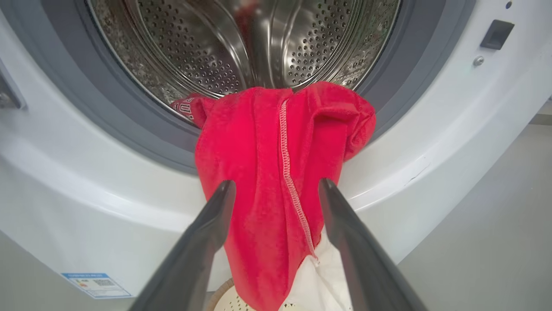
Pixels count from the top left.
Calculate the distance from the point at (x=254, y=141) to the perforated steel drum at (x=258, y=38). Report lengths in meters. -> That's roughly 0.349 m.
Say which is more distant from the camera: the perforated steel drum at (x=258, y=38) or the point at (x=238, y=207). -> The perforated steel drum at (x=258, y=38), I'd say.
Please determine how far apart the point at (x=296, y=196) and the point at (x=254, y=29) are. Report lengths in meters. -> Roughly 0.400 m.
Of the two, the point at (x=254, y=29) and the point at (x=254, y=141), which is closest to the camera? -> The point at (x=254, y=141), I think.
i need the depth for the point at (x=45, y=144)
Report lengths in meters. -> Somewhere near 0.184 m.
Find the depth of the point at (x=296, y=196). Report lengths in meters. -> Roughly 0.193 m from the viewpoint.
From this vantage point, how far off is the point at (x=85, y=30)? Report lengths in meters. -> Depth: 0.174 m.
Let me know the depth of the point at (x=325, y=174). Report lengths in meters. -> Roughly 0.194 m.
